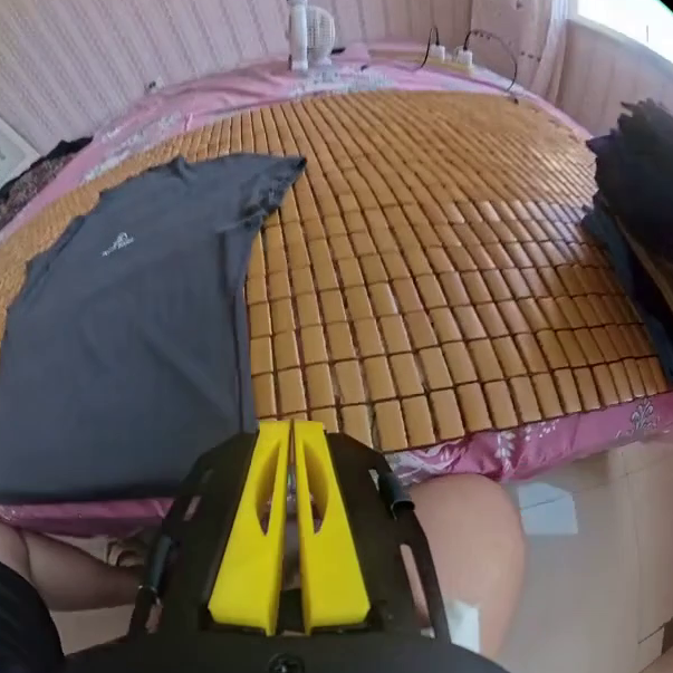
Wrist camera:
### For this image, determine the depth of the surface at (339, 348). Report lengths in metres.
0.295 m

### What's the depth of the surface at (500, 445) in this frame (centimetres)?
25.7 cm

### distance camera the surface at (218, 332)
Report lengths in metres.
0.313 m

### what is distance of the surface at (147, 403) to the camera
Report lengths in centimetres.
27.2 cm

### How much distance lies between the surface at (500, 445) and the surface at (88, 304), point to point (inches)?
21.5 in

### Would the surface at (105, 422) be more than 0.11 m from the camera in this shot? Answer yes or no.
yes

